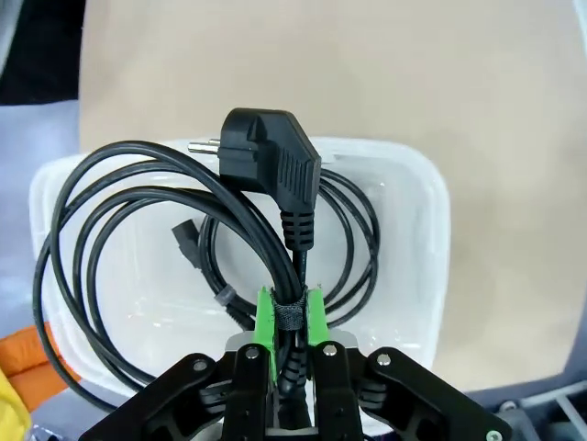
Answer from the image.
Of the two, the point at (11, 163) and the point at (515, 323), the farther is the point at (11, 163).
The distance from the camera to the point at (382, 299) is 31 cm.
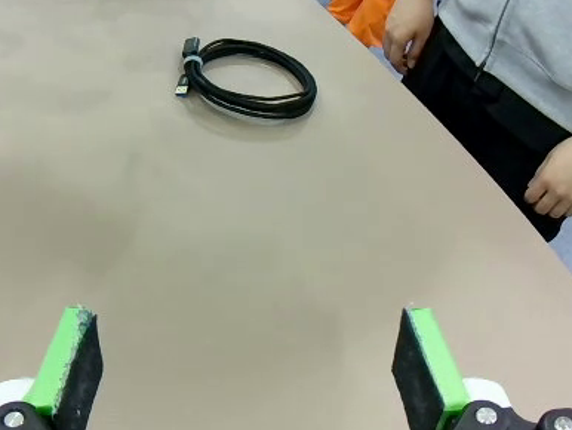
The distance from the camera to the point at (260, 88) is 59 cm.
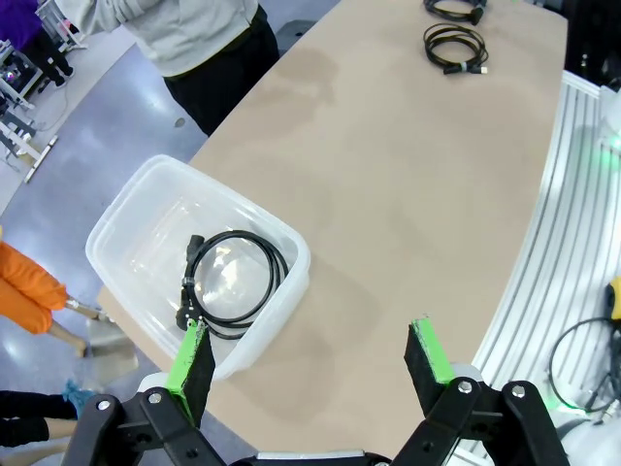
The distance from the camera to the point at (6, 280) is 104 cm.
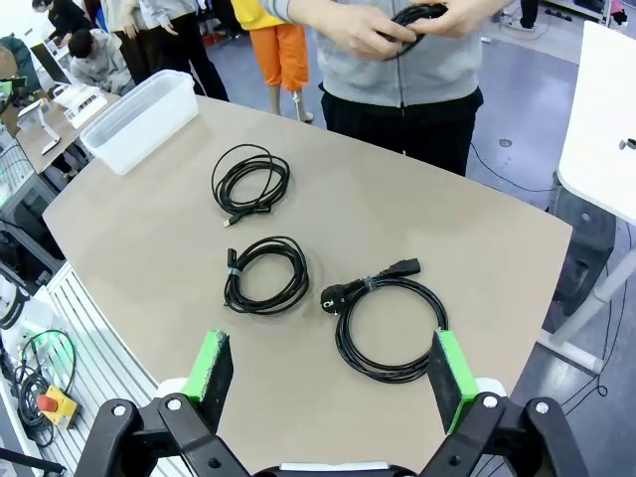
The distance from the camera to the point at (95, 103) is 158 cm.
